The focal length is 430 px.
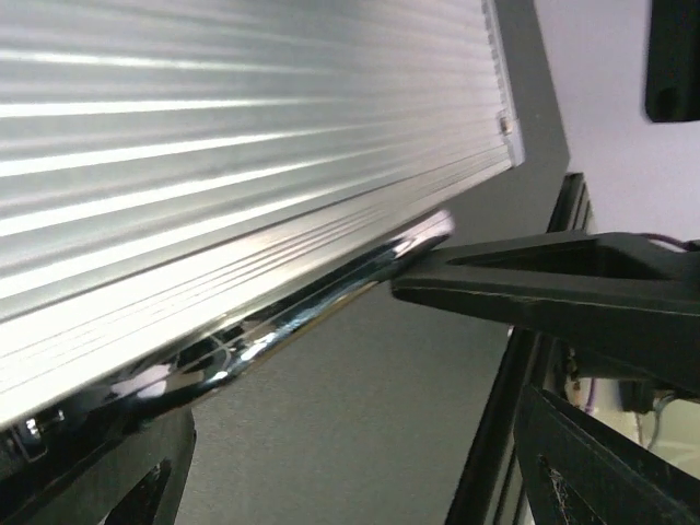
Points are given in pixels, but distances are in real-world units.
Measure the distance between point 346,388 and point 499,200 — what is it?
0.700 ft

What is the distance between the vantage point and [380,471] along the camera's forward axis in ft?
0.566

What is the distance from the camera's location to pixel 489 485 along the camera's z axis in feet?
0.836

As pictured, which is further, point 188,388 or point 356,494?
point 356,494

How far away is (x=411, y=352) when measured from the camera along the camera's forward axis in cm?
20.0

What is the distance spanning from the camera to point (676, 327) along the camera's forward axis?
0.076m

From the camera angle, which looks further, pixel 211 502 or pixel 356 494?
pixel 356 494

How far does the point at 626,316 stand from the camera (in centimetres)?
7.9

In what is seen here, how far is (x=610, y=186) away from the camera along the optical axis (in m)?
0.592

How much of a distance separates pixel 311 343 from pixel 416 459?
3.46 inches

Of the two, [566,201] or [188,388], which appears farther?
[566,201]

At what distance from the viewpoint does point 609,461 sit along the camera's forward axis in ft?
0.202

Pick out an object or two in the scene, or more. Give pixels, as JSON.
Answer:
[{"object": "ribbed lid", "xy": [241, 131]}]

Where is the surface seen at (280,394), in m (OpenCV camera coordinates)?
(-0.022, 0.041, 0.136)

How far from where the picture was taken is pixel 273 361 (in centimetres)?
13.5

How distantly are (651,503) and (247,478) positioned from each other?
102mm

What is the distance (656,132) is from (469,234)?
1.414 feet

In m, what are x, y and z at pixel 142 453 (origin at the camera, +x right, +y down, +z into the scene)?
(-0.036, 0.033, 0.074)
